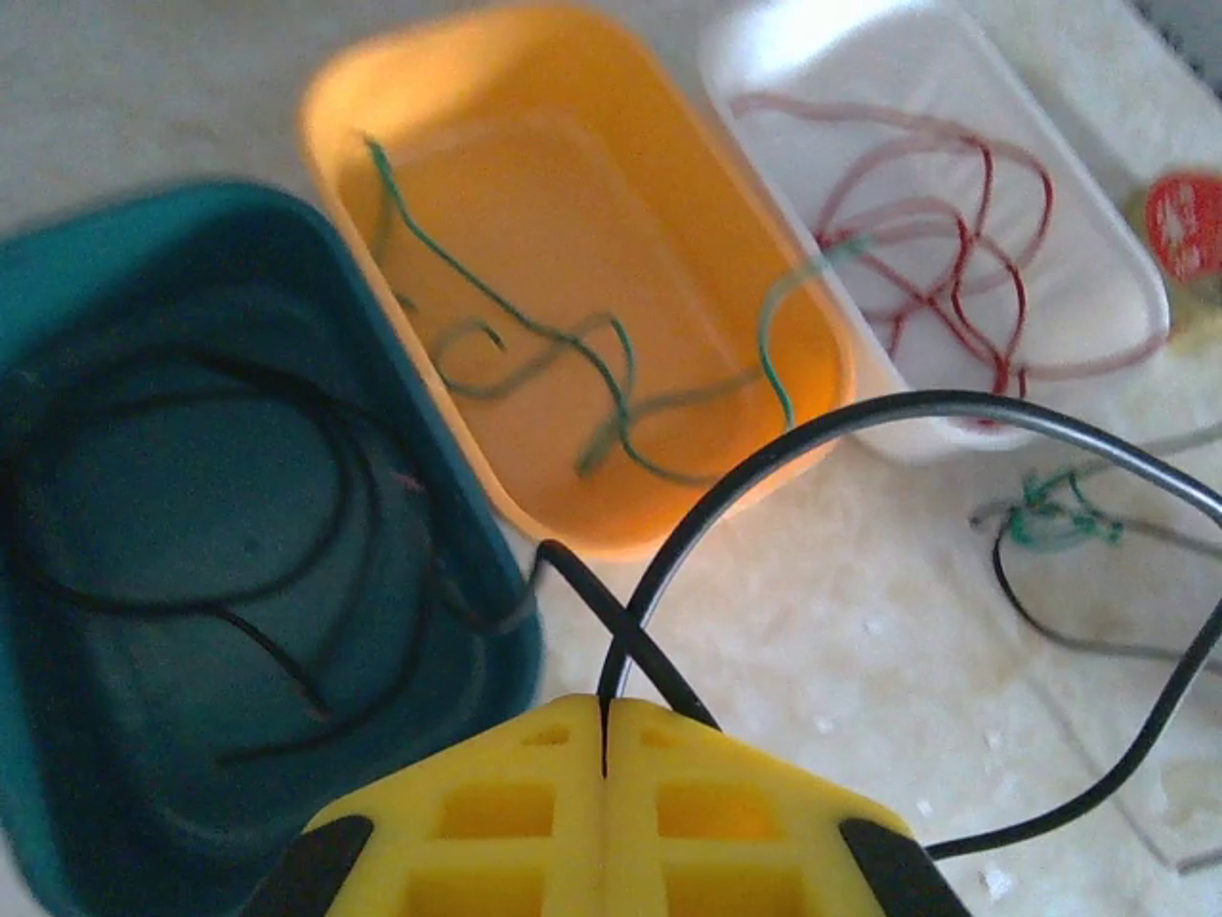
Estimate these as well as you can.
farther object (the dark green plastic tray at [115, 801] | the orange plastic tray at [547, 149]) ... the orange plastic tray
